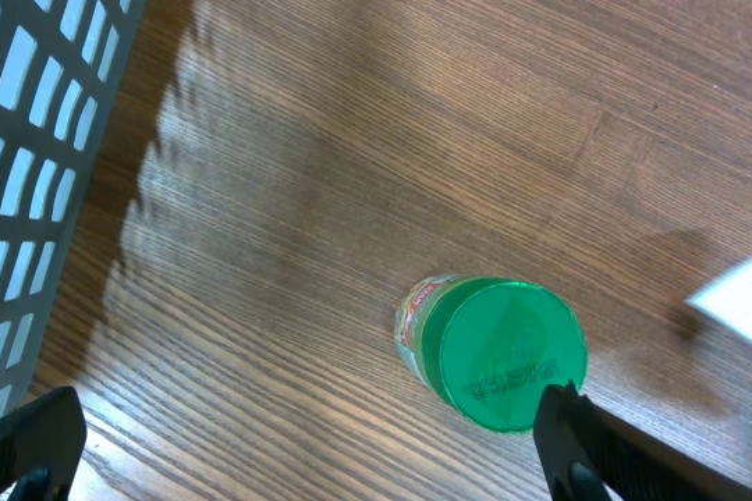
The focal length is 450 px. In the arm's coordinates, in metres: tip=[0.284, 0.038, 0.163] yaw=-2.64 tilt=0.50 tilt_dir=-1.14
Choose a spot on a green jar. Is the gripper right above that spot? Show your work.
Green jar: pixel (488, 334)
Spot straight below the gripper: (298, 321)
Error right in the image ≈ 0.080 m
Error up in the image ≈ 0.004 m
Image right, in the arm's axes = (cos(yaw), sin(yaw)) = (cos(-2.64), sin(-2.64)) = (-0.877, -0.481)
Image up, in the arm's axes = (-sin(yaw), cos(yaw)) = (0.481, -0.877)
Move = error right × image right + error up × image up = 0.080 × (-0.877, -0.481) + 0.004 × (0.481, -0.877) = (-0.068, -0.042) m
Target = tip + move = (0.284, 0.038) + (-0.068, -0.042) = (0.216, -0.004) m
Length of the move = √((-0.068)² + (-0.042)²) = 0.080 m
Lined up (within 0.02 m)? 0.080 ≥ 0.02, so no
